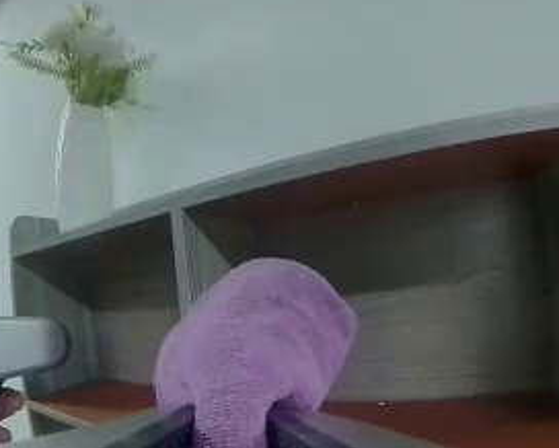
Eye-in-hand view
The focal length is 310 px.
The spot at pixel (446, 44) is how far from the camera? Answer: Around 316 millimetres.
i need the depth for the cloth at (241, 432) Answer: Around 89 millimetres.
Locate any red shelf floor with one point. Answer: (477, 428)
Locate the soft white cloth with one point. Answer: I can't see the soft white cloth here.
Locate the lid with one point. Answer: No lid in view, so I can't say.
